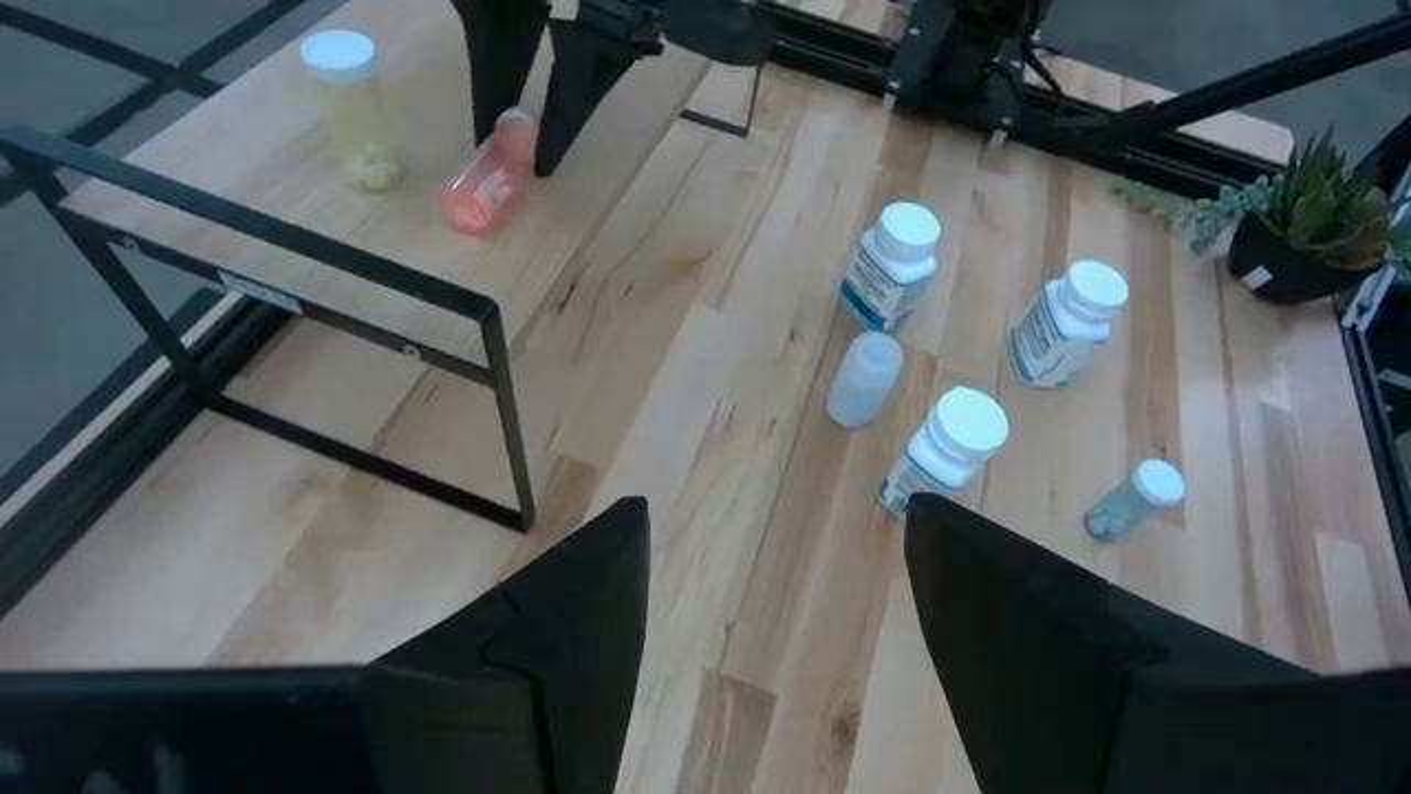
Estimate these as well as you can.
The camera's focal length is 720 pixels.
Operator: From this photo, how wide is the small white-capped bottle seen at (1061, 334)? I need it in centimeters. Digits only.
Robot: 4.7
Operator: Looking at this picture, how long is the small white-capped bottle seen at (1061, 334)? I need it in centimeters. Digits only.
Robot: 9.3
Operator: In the actual world, the orange-bodied bottle seen at (481, 195) is how far from the small white-capped bottle seen at (1061, 334)? I need it in centimeters. Digits only.
Robot: 36.4
